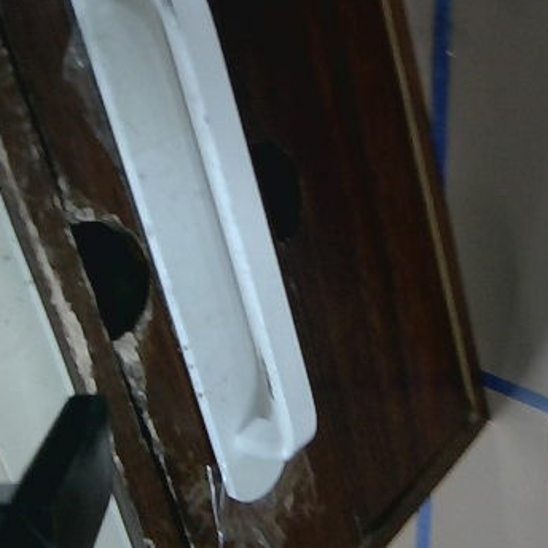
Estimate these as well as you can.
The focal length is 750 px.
Aligning the claw with the white handle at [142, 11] in the gripper's own frame takes 5.4 centimeters left and 8.6 centimeters up.
The axial distance from the jaws to the white handle is 8.1 centimeters.
